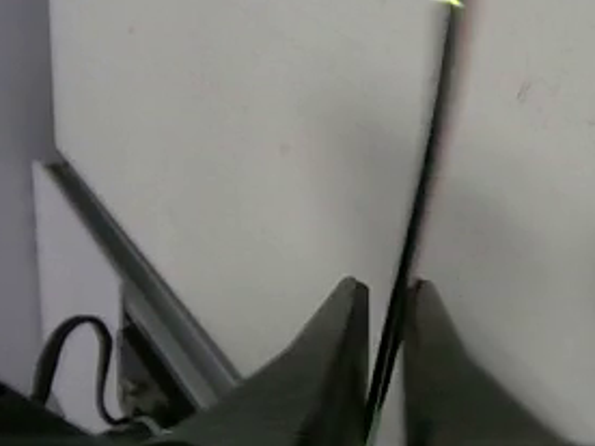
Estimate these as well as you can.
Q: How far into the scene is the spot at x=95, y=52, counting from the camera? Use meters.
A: 0.543
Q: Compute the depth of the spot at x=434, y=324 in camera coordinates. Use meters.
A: 0.119
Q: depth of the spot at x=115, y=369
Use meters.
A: 0.605
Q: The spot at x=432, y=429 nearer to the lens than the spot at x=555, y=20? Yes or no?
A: Yes.
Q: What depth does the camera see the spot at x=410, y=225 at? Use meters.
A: 0.278
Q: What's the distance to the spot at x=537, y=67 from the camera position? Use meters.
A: 0.219
